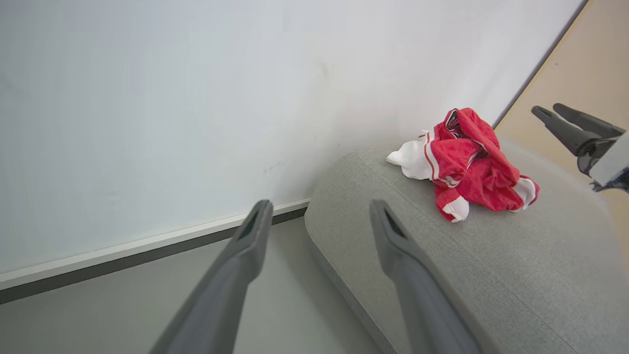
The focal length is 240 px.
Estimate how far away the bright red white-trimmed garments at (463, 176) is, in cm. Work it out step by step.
True span ≈ 12.5 cm
Endpoints: (435, 199), (500, 147)
Span in pixels = sqrt((500 - 435)^2 + (199 - 147)^2) = 83 px
Depth = focal length * true span / span in pixels = 240 * 12.5 / 83 = 36.1 cm
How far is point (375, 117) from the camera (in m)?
0.667
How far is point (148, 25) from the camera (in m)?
0.275
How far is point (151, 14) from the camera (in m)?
0.270
